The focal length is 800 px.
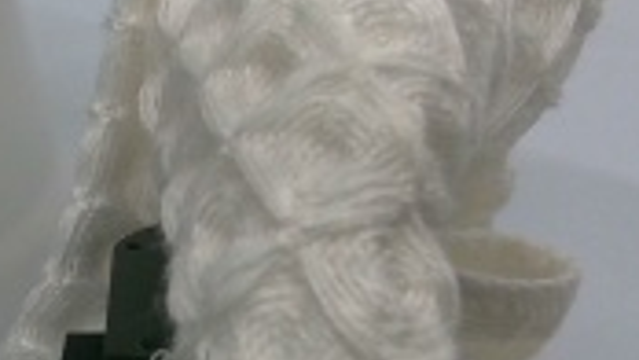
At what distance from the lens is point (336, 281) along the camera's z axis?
0.065m

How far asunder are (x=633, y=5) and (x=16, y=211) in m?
0.229

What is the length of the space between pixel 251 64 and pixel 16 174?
0.317 ft

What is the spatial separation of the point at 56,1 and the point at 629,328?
0.235 meters

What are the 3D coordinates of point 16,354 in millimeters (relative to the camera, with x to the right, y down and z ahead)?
(-49, 28, 122)

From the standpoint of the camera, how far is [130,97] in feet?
0.308

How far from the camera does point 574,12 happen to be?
98 mm

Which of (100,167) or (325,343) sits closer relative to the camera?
(325,343)

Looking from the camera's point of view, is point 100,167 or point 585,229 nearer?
point 100,167

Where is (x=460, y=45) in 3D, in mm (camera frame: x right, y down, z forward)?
(12, -12, 77)

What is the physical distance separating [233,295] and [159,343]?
0.078 ft

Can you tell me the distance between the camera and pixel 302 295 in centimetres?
6.5

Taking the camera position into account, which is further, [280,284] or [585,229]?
[585,229]

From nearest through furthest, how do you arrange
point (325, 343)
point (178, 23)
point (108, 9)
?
point (325, 343)
point (178, 23)
point (108, 9)

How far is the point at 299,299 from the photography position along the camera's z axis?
6.5 cm

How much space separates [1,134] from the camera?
14.8 cm

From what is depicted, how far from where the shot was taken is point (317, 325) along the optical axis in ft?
0.211

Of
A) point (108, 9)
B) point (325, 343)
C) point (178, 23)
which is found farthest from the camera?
point (108, 9)

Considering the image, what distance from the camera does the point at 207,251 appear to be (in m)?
0.070

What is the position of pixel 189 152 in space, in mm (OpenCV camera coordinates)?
(-13, -3, 78)

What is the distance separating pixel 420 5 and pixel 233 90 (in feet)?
0.061

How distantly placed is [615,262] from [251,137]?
0.549ft

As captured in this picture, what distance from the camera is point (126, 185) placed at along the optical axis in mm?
100
